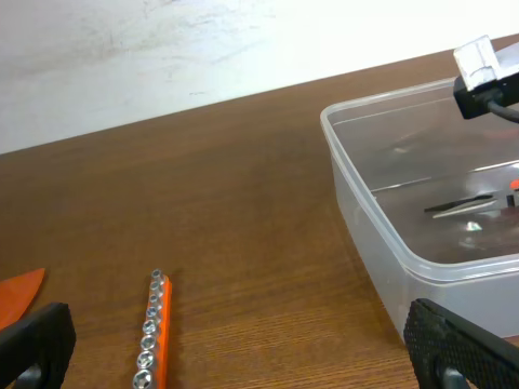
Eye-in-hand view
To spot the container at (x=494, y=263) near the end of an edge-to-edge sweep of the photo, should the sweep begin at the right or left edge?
left
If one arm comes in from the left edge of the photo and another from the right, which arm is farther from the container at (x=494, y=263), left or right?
left
